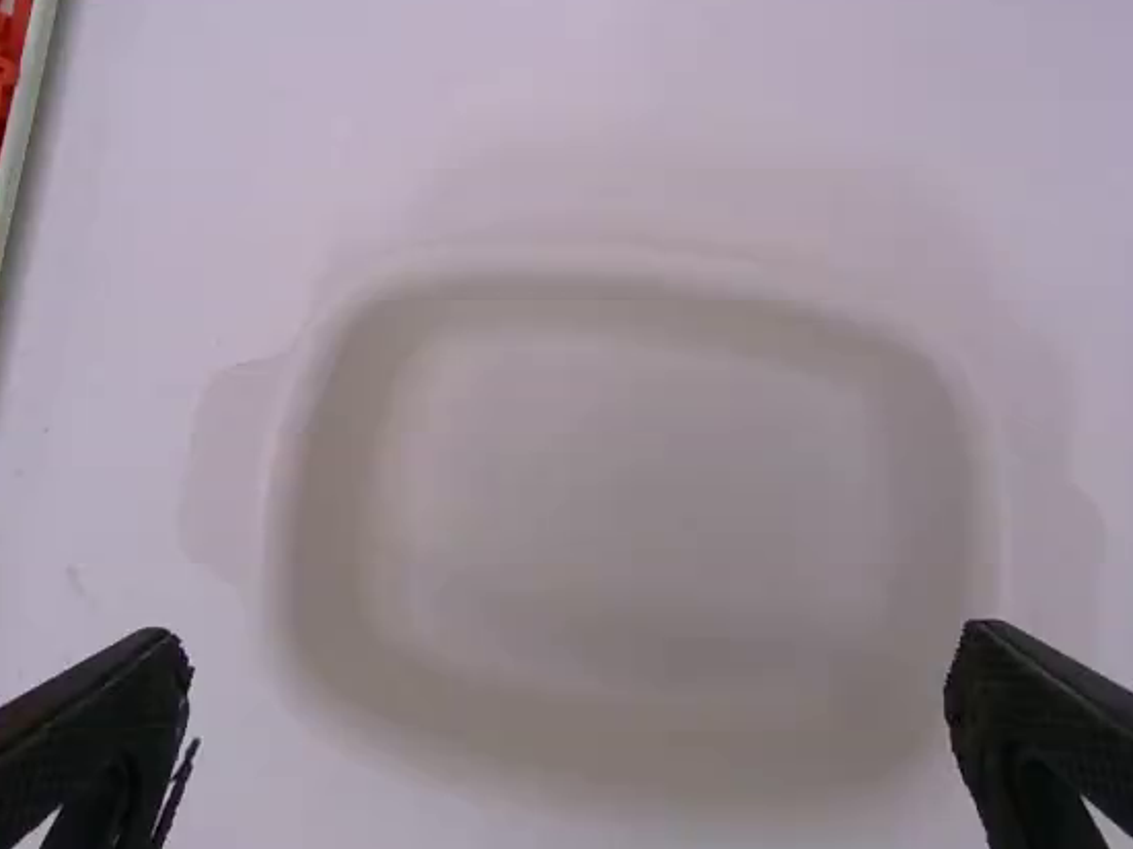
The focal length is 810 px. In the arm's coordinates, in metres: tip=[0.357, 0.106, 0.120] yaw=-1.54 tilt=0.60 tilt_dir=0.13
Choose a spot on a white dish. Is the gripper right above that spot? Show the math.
White dish: pixel (628, 492)
Spot straight below the gripper: (609, 561)
Offset right in the picture ≈ 0.006 m
Offset up in the picture ≈ 0.021 m
Picture right, in the arm's axes = (cos(yaw), sin(yaw)) = (cos(-1.54), sin(-1.54)) = (0.031, -1.000)
Picture up, in the arm's axes = (-sin(yaw), cos(yaw)) = (1.000, 0.031)
Move = offset right * picture right + offset up * picture up = 0.006 * (0.031, -1.000) + 0.021 * (1.000, 0.031) = (0.021, -0.005) m
New position = tip + move = (0.357, 0.106) + (0.021, -0.005) = (0.378, 0.101) m
Distance to move = sqrt(0.021^2 + (-0.005)^2) = 0.022 m
Lined up (within 0.02 m)? 0.022 >= 0.02, so no
